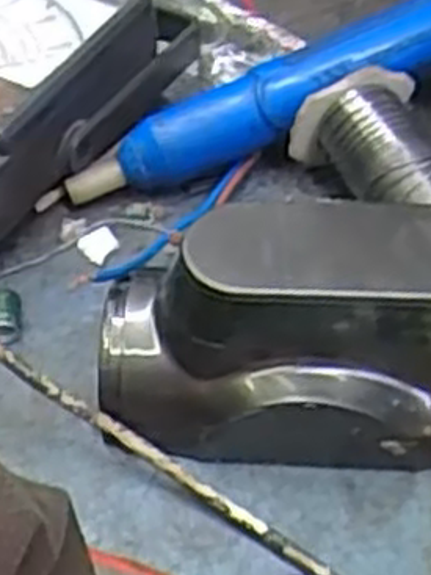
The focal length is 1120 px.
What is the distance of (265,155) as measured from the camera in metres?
0.383

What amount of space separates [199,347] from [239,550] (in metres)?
0.054

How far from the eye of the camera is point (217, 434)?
12.13 inches

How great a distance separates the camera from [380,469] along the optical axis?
30.8 centimetres

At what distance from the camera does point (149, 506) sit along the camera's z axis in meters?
0.305

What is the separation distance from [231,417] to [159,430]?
24 mm

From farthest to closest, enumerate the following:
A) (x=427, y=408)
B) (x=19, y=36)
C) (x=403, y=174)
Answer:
(x=19, y=36) > (x=403, y=174) > (x=427, y=408)

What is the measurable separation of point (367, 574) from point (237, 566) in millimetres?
33

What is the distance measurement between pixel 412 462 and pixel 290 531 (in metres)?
0.039

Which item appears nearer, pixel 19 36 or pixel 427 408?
pixel 427 408

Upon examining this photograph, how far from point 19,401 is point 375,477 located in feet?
0.347

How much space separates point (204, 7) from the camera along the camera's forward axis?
430 millimetres

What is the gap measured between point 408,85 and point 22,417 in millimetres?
165

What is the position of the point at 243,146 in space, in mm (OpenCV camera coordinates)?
(9, -48, 379)

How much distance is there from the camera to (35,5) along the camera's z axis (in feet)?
1.292

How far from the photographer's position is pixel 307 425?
1.005ft

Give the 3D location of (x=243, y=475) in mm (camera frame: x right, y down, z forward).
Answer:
(8, 52, 311)

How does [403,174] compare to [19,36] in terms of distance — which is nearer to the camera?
[403,174]

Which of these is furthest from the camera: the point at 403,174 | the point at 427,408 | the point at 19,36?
the point at 19,36

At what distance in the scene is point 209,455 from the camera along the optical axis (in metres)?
0.312

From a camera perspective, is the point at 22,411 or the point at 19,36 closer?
the point at 22,411

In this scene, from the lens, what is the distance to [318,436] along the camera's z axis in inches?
12.08

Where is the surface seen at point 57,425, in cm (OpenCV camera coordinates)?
(-4.6, 4.0, 32.3)
